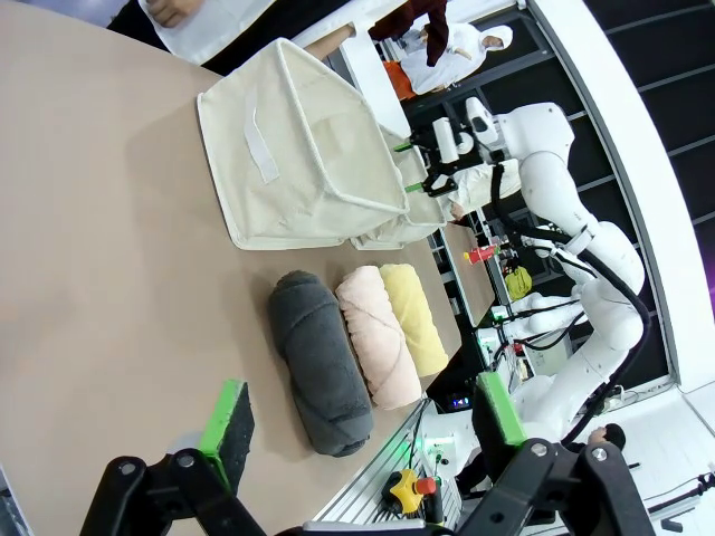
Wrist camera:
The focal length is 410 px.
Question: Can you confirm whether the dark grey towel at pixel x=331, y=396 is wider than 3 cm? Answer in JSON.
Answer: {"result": true}

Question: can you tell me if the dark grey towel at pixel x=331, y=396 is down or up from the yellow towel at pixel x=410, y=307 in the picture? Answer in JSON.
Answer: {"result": "down"}

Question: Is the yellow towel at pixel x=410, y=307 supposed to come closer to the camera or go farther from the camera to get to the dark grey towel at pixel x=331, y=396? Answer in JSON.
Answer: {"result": "closer"}

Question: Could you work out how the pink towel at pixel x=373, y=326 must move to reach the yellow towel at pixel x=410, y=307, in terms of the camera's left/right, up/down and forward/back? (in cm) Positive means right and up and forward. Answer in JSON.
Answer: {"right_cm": 7.3, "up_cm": 1.5, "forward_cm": 15.1}

